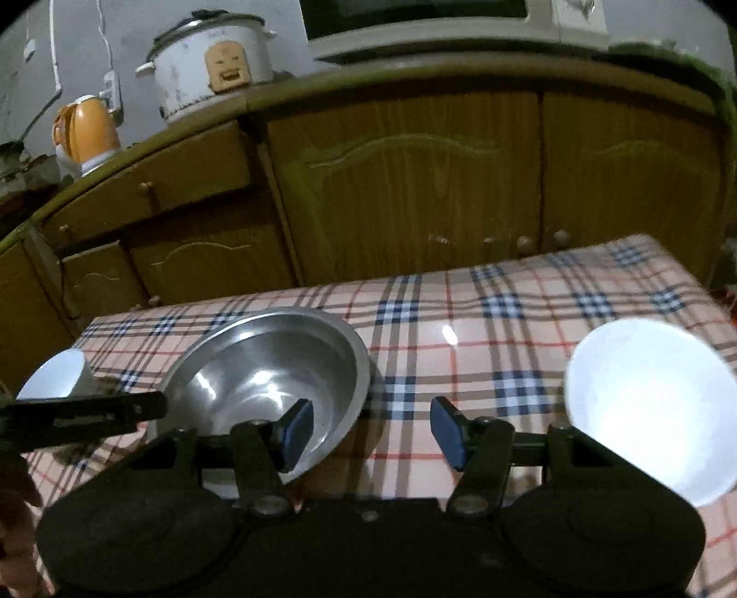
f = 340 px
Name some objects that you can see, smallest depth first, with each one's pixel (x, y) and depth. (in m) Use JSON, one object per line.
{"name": "stainless steel bowl", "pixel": [257, 365], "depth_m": 0.272}
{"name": "wooden cabinet", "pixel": [214, 161], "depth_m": 0.421}
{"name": "wooden cabinet", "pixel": [377, 187], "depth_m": 0.436}
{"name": "wooden cabinet", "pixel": [231, 244], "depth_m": 0.531}
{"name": "wooden cabinet", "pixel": [103, 280], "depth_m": 0.628}

